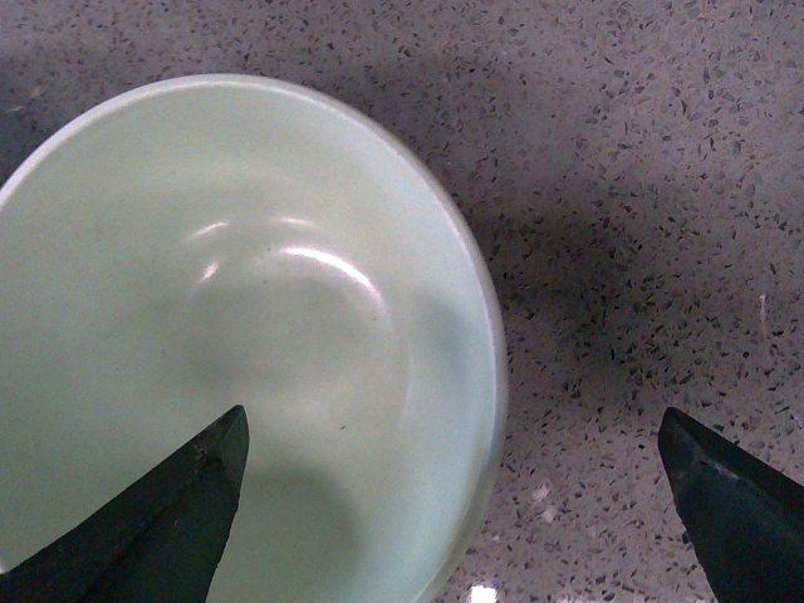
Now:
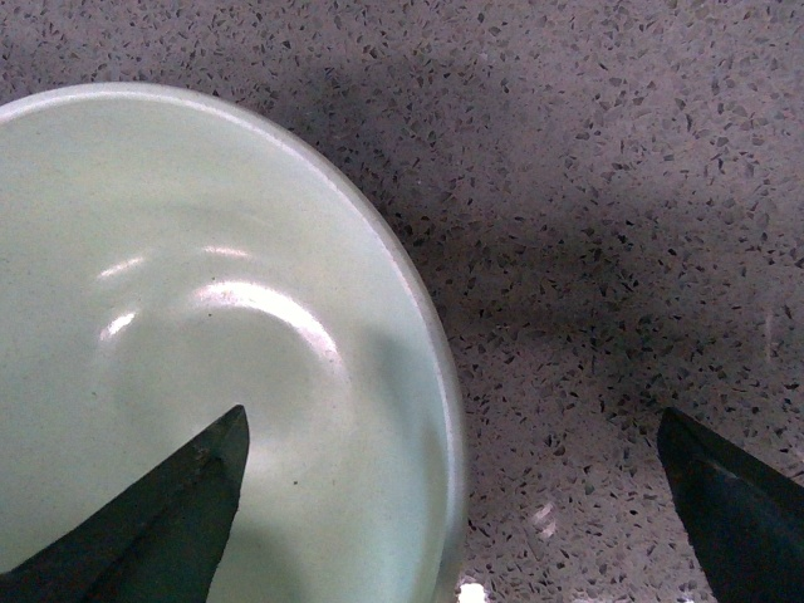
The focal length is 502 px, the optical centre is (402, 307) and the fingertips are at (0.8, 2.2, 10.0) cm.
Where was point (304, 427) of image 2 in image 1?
[350, 378]
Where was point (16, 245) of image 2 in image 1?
[106, 218]
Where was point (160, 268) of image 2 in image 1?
[227, 238]
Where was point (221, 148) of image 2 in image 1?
[295, 126]
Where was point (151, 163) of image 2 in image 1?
[226, 145]
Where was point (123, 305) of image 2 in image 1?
[192, 273]
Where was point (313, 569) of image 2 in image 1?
[362, 500]
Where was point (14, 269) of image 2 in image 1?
[104, 239]
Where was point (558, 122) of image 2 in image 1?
[570, 109]
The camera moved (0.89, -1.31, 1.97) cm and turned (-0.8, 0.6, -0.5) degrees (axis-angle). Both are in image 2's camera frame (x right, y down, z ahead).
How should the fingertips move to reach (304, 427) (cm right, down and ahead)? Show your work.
Match in image 1: (350, 378)
Lens distortion: small
Without the rotation = (350, 378) rotated by (0.8, -0.6, 0.5) degrees = (344, 370)
Parallax in y = 370 - 427 = -57 px
Pixels from centre = 370 - 307 = 63 px
Depth = (focal length * move down - pixels from centre * move ahead) / parallax = (502 * (-1.31) - 63 * 1.97) / (-57) = (-657.62 - 124.11) / (-57) = -781.73 / (-57) = 13.7 cm
Right of the camera = (x - centre x) * depth / focal length = (304 - 402) * 13.7 / 502 = -2.7 cm
Down from the camera = (y - centre y) * depth / focal length = (427 - 307) * 13.7 / 502 = 3.3 cm
Offset = (right, down, depth) - fingertips = (-2.7, 3.3, 13.7) - (0.8, 2.2, 10.0) = (-3.5, 1.1, 3.7) cm
Between the fingers? no
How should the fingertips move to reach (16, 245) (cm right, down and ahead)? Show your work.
Match in image 1: (106, 218)
Lens distortion: small
Without the rotation = (106, 218) rotated by (0.8, -0.6, 0.5) degrees = (99, 208)
Parallax in x = 99 - 16 = 83 px
Pixels from centre = 99 - 402 = -303 px
Depth = (focal length * move right - pixels from centre * move ahead) / parallax = (502 * 0.89 - (-303) * 1.97) / 83 = (446.78 - (-596.91)) / 83 = 1043.69 / 83 = 12.6 cm
Right of the camera = (x - centre x) * depth / focal length = (16 - 402) * 12.6 / 502 = -9.7 cm
Down from the camera = (y - centre y) * depth / focal length = (245 - 307) * 12.6 / 502 = -1.6 cm
Offset = (right, down, depth) - fingertips = (-9.7, -1.6, 12.6) - (0.8, 2.2, 10.0) = (-10.5, -3.8, 2.6) cm
Between the fingers? no
